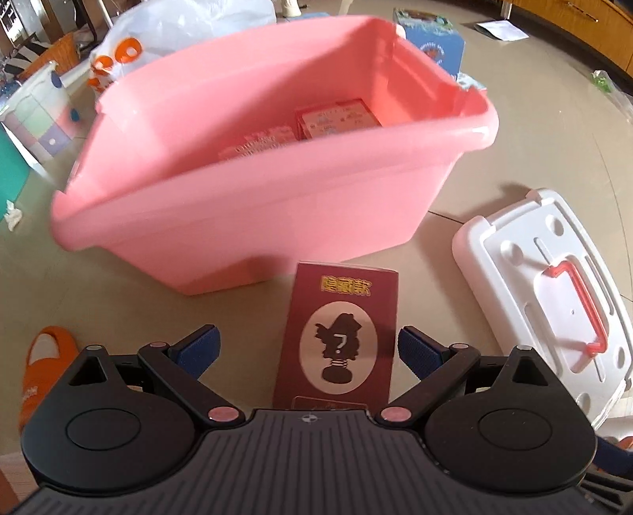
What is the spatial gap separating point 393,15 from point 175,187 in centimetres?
35.9

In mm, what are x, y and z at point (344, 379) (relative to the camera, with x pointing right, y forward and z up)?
(19, 147, -64)

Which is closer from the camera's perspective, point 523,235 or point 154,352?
point 154,352

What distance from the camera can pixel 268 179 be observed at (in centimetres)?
12.0

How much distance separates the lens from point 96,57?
0.238m

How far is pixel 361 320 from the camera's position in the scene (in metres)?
0.161

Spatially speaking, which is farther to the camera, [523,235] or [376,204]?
[523,235]

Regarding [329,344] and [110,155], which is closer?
[329,344]

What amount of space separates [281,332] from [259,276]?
0.052m

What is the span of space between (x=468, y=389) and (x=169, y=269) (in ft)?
0.661

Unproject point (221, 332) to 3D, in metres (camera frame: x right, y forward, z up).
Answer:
(-0.078, 0.250, -0.065)

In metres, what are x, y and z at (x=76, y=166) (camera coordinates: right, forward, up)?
(-0.161, 0.149, 0.064)

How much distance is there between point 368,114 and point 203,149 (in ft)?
0.578

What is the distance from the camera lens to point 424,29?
0.736ft

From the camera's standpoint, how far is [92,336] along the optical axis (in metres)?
0.256

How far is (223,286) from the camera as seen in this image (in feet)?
0.836

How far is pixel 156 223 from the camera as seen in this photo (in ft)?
0.408

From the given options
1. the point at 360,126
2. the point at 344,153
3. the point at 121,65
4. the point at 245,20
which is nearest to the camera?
the point at 344,153

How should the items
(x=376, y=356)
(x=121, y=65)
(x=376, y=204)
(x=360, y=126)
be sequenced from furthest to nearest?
(x=121, y=65) → (x=360, y=126) → (x=376, y=204) → (x=376, y=356)

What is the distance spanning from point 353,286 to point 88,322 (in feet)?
0.990

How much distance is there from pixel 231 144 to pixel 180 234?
0.171m

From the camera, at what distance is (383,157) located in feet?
0.407

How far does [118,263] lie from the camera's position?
0.961 ft
